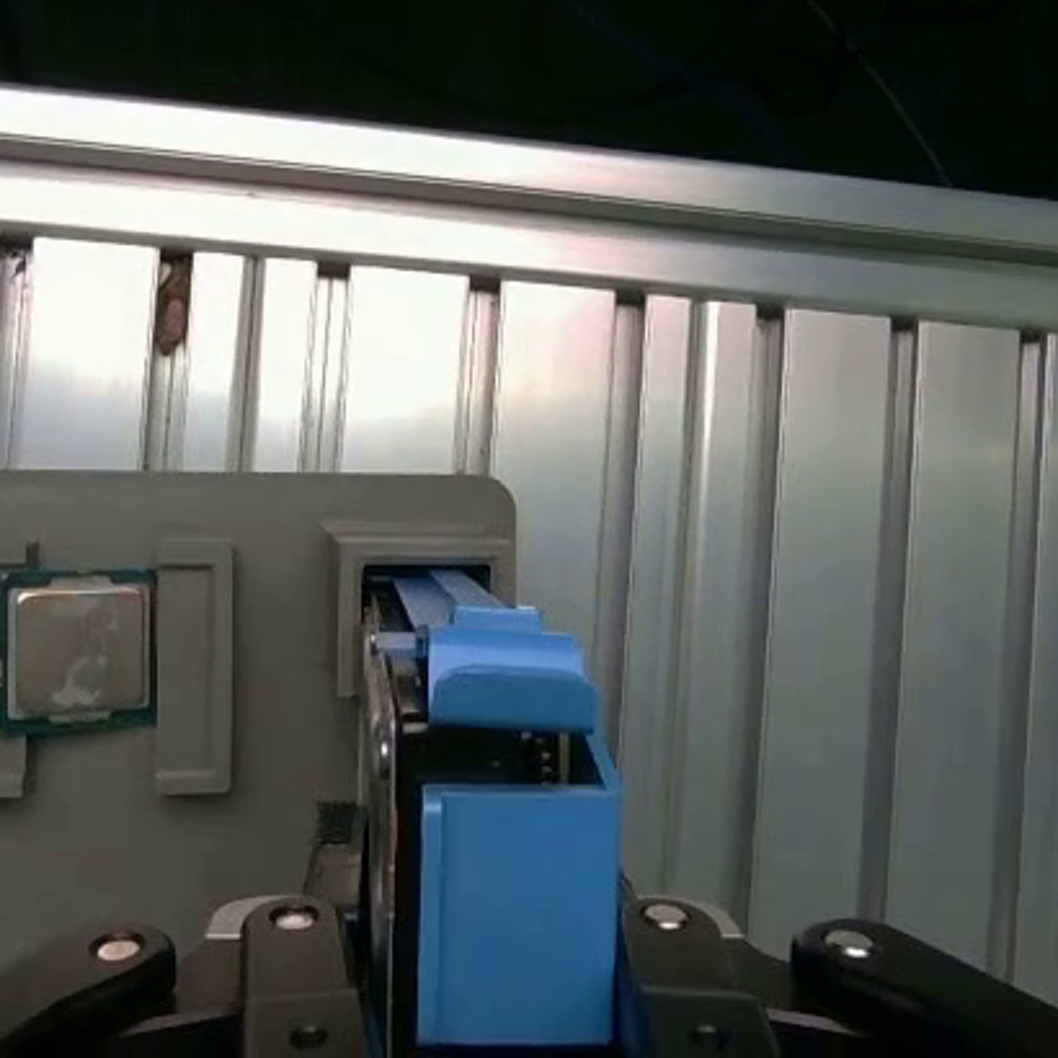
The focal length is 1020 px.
Question: Not the length, the width: how wide is the processor chip?
Answer: 3.2 cm wide.

Question: i need the depth for the processor chip
Answer: It's 23.7 cm away.

